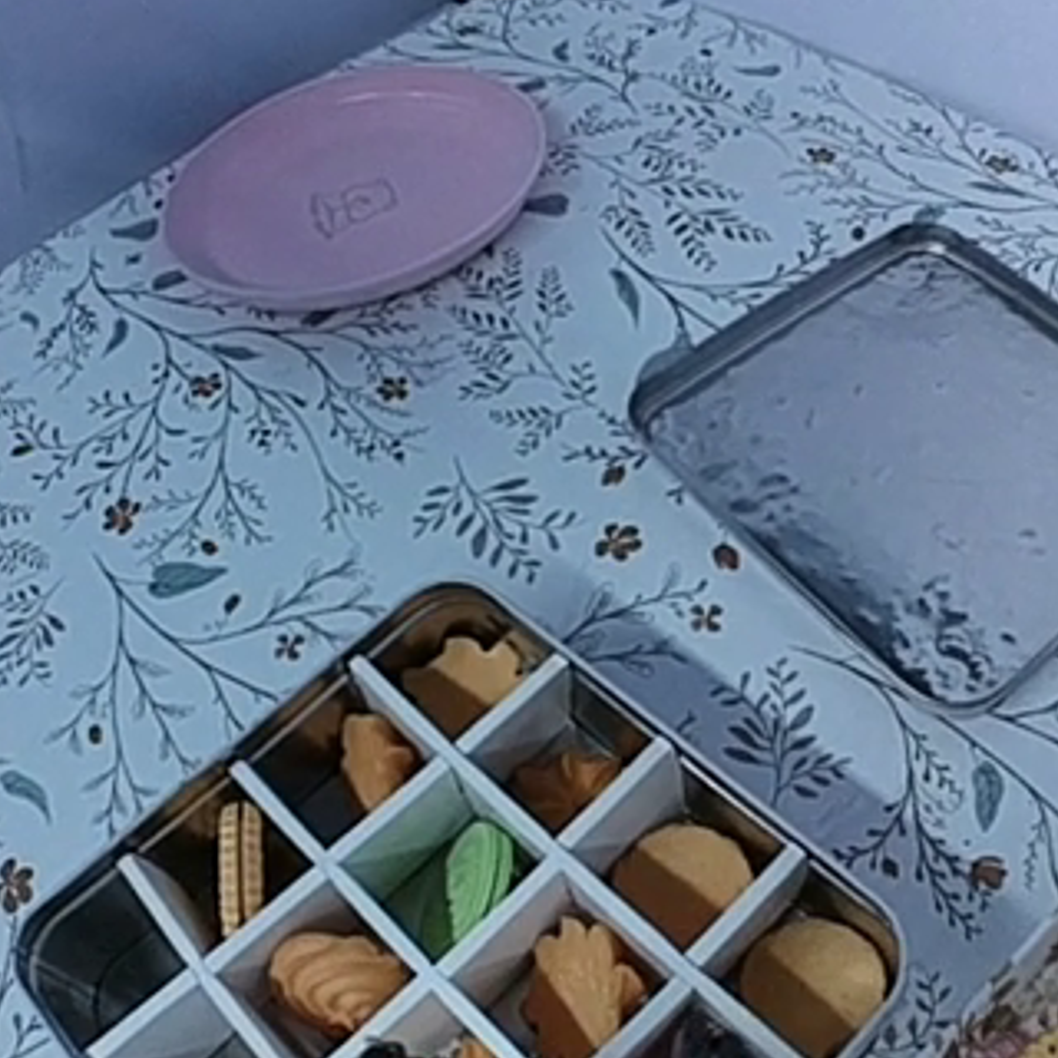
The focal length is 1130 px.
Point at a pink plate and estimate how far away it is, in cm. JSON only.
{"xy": [362, 183], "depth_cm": 56.4}
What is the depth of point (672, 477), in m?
0.42
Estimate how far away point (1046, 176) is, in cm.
50.7
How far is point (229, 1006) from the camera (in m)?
0.26
